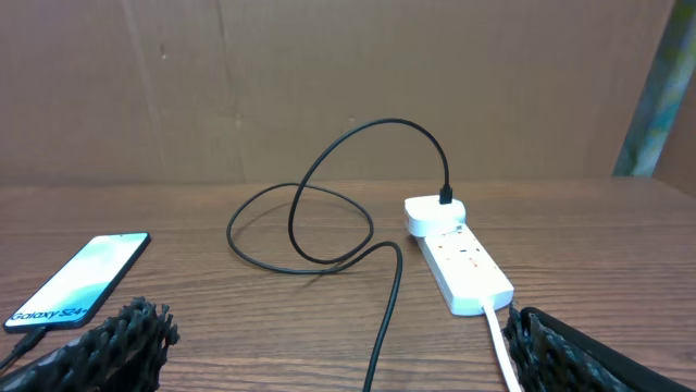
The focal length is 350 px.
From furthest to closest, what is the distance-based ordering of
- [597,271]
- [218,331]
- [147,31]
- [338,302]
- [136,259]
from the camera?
[147,31] → [136,259] → [597,271] → [338,302] → [218,331]

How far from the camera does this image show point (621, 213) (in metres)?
0.500

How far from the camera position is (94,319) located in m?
0.344

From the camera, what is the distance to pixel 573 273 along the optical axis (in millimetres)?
385

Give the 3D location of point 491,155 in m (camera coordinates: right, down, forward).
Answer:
(0.253, -0.068, 0.611)

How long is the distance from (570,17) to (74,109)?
0.803 meters

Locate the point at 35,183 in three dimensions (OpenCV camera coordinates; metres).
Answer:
(-0.584, -0.021, 0.660)

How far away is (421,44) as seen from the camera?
0.536 m

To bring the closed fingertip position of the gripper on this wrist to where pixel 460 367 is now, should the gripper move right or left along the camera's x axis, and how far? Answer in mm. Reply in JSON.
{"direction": "right", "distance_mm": 94}

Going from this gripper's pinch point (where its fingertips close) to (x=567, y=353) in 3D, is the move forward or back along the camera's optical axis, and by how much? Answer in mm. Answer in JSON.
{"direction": "back", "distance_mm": 21}

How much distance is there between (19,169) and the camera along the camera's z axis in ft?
2.123

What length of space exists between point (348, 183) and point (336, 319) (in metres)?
0.319

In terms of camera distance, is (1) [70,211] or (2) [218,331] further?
(1) [70,211]

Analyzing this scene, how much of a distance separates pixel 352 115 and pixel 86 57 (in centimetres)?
43.4

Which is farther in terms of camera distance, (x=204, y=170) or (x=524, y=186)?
(x=204, y=170)

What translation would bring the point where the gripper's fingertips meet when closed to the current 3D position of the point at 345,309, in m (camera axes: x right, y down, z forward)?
(0.001, 0.078, 0.252)

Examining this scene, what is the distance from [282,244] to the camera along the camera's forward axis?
455 millimetres

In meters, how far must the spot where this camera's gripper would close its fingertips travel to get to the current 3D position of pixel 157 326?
0.047

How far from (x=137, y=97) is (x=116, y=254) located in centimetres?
28.7

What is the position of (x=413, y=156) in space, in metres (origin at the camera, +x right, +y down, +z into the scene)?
(0.120, -0.067, 0.616)

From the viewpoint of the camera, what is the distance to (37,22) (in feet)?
1.755

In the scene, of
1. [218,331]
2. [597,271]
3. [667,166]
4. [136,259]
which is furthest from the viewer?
[667,166]

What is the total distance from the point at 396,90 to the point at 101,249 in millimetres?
471

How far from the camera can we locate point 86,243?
472 millimetres

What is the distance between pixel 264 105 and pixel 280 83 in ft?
0.147

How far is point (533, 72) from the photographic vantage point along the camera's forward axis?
54.9cm

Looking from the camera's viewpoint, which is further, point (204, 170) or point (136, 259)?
point (204, 170)
